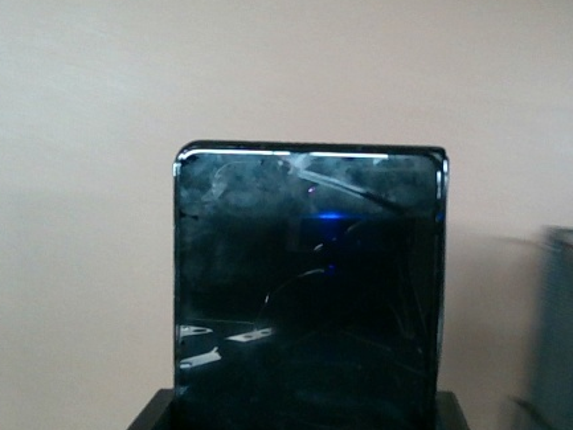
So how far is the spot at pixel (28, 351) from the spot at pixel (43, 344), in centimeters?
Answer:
The distance is about 1.0 centimeters.
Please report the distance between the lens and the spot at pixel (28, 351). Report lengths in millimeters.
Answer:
361 millimeters.
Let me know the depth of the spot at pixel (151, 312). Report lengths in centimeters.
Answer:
The spot at pixel (151, 312) sits about 36.2 centimeters away.
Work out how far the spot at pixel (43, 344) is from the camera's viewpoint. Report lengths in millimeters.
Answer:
About 361 millimeters.
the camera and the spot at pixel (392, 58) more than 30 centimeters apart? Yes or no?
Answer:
Yes
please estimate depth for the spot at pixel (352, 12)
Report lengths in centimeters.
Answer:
35.0 centimeters, roughly.
